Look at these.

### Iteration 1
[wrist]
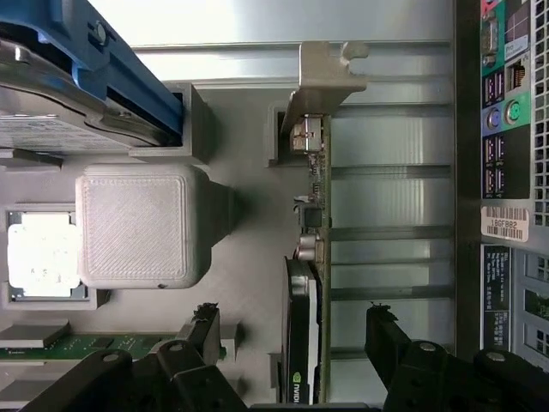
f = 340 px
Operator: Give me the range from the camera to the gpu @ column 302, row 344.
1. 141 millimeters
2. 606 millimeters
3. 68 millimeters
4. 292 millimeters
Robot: 1.
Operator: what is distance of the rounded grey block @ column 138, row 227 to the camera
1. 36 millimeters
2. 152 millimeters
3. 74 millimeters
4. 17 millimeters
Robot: 3.

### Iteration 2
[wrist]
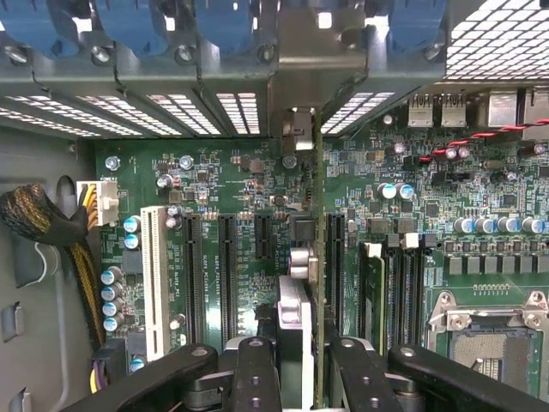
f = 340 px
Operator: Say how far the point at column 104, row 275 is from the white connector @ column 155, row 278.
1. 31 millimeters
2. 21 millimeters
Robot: 1.
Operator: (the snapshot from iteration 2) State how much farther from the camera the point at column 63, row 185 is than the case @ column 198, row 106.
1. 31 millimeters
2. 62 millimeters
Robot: 2.
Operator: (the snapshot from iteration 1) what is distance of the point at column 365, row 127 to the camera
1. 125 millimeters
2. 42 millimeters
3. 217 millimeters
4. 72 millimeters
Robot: 3.
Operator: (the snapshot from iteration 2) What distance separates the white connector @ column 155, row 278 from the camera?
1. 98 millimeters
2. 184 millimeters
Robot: 2.
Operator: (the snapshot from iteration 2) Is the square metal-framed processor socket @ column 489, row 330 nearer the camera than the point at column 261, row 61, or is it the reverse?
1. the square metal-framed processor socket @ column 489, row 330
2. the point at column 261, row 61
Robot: 2.
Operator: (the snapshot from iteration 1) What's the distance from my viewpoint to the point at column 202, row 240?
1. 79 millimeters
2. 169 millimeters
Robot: 1.
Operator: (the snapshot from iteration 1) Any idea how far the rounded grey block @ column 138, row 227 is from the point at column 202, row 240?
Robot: 14 millimeters.
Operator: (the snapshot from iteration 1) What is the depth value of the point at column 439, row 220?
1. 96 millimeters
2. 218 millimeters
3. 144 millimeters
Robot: 2.
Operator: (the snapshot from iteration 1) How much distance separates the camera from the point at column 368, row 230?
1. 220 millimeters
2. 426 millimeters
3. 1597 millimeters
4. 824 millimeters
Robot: 1.
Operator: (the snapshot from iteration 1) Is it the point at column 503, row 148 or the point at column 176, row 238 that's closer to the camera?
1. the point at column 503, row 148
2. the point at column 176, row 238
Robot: 2.
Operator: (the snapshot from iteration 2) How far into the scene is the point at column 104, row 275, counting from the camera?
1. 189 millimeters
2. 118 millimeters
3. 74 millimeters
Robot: 1.
